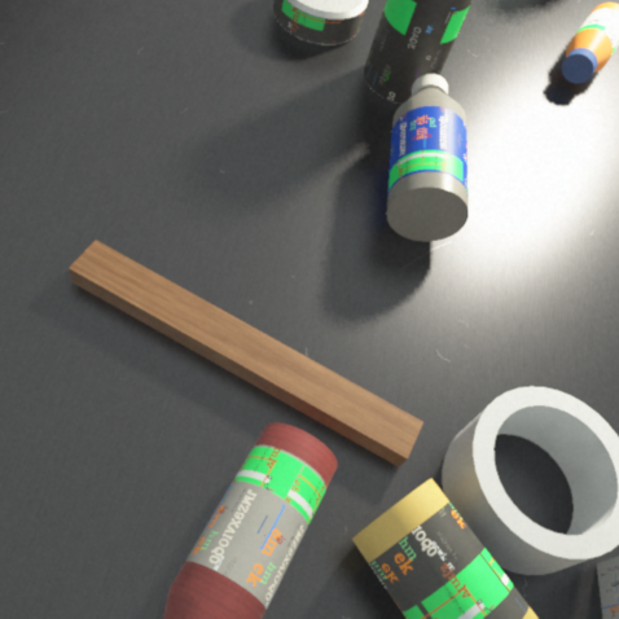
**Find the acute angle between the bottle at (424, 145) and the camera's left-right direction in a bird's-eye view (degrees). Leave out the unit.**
83

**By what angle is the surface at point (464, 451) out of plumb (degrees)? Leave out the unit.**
0

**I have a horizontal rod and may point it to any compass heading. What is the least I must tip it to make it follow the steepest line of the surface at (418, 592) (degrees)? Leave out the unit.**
54

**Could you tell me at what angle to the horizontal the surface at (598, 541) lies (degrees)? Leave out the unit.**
0

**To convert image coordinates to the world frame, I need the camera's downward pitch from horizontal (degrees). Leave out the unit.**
56

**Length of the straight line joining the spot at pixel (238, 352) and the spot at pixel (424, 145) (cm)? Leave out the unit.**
20.9

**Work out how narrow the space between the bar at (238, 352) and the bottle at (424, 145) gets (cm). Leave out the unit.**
13.6

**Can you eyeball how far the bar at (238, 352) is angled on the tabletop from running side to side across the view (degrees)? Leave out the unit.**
27

